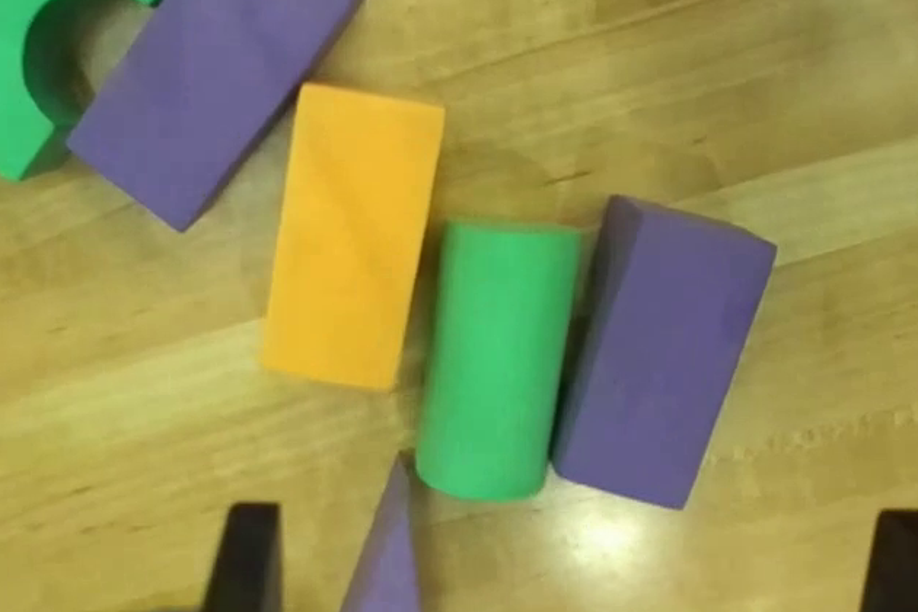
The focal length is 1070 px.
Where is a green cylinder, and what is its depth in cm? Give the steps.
Position in the image: (501, 360)
Opposite edges: (479, 502), (516, 225)
Size in pixels = √((516 − 479)² + (502 − 225)²) = 279 px
True size ≈ 7.5 cm
Depth = focal length × true size ÷ size in pixels = 1070 × 7.5 ÷ 279 = 28.8 cm
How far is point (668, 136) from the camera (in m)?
0.300
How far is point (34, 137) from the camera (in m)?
0.270
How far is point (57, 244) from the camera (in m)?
0.313
